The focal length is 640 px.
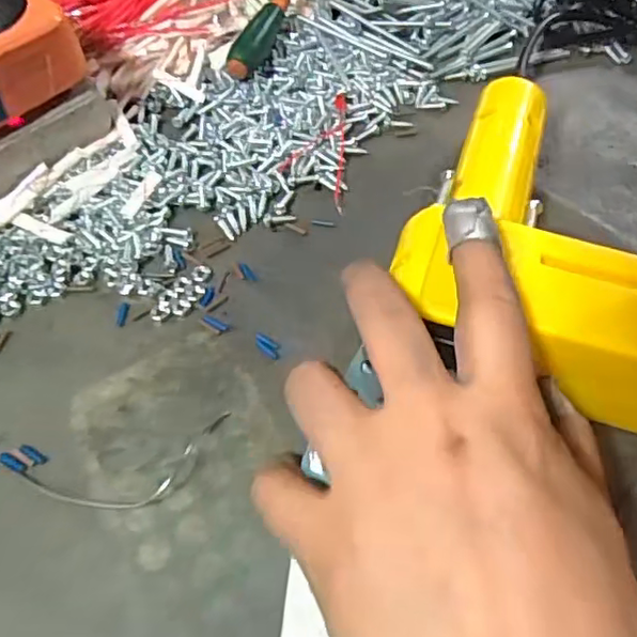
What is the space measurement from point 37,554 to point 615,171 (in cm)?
28.0

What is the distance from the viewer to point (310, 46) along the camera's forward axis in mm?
344

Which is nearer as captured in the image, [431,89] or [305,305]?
[305,305]

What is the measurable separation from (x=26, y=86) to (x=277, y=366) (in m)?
0.159

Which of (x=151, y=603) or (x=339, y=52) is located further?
(x=339, y=52)

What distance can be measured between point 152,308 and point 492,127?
162 mm

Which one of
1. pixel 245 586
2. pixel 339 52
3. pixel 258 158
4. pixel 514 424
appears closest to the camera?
pixel 514 424

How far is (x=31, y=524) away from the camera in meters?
0.237

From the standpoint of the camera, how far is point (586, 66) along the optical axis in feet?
1.096

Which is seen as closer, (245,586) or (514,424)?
(514,424)

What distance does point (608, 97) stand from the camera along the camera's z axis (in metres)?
0.322

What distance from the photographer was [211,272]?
280 millimetres

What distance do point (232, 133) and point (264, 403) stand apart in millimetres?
143

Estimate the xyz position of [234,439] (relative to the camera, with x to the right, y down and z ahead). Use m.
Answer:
(-0.028, 0.041, 0.243)

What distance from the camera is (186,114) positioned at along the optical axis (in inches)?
12.91

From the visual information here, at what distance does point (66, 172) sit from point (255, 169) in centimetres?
8.5

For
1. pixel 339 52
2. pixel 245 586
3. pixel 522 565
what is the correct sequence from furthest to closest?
pixel 339 52 > pixel 245 586 > pixel 522 565

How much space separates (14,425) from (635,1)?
382 mm

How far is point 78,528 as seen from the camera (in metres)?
0.234

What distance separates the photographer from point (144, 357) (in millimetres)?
265

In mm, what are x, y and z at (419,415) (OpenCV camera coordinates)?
(27, 25, 172)

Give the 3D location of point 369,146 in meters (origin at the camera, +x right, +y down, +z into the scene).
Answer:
(0.026, -0.086, 0.310)

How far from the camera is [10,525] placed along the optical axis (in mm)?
239
